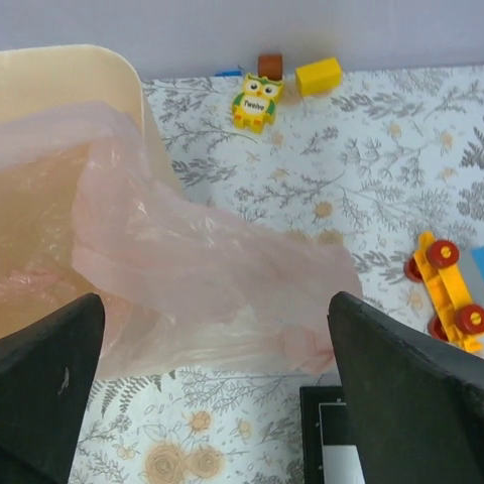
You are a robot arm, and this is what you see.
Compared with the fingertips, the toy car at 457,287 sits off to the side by 22.4 cm to the right.
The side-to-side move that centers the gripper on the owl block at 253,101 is 4.4 cm to the right.
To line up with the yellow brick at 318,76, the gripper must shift right.
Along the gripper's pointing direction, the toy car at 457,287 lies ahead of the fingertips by 14.9 cm.
